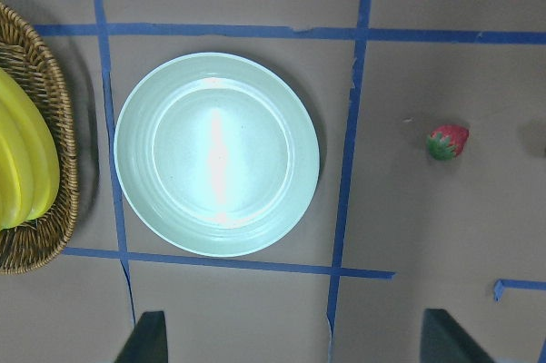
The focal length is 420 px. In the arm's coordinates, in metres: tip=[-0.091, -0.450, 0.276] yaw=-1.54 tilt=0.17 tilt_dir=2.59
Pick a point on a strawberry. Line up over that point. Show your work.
Strawberry: pixel (446, 142)
Spot straight below the gripper: (305, 164)
Gap right in the image ≈ 0.123 m
Gap up in the image ≈ 0.022 m
Image right, in the arm's axes = (cos(yaw), sin(yaw)) = (cos(-1.54), sin(-1.54)) = (0.031, -1.000)
Image up, in the arm's axes = (-sin(yaw), cos(yaw)) = (1.000, 0.031)
Move = gap right × image right + gap up × image up = 0.123 × (0.031, -1.000) + 0.022 × (1.000, 0.031) = (0.026, -0.122) m
Target = tip + move = (-0.091, -0.450) + (0.026, -0.122) = (-0.065, -0.572) m
Distance to move = √(0.026² + (-0.122)²) = 0.125 m
Lined up to begin with (within 0.02 m)? 0.125 ≥ 0.02, so no
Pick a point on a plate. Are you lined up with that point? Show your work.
Plate: pixel (217, 161)
Spot straight below the gripper: (305, 164)
Gap right in the image ≈ -0.087 m
Gap up in the image ≈ 0.001 m
Image right, in the arm's axes = (cos(yaw), sin(yaw)) = (cos(-1.54), sin(-1.54)) = (0.031, -1.000)
Image up, in the arm's axes = (-sin(yaw), cos(yaw)) = (1.000, 0.031)
Move = gap right × image right + gap up × image up = -0.087 × (0.031, -1.000) + 0.001 × (1.000, 0.031) = (-0.002, 0.087) m
Target = tip + move = (-0.091, -0.450) + (-0.002, 0.087) = (-0.093, -0.363) m
Distance to move = √((-0.002)² + 0.087²) = 0.087 m
Lined up (within 0.02 m)? 0.087 ≥ 0.02, so no
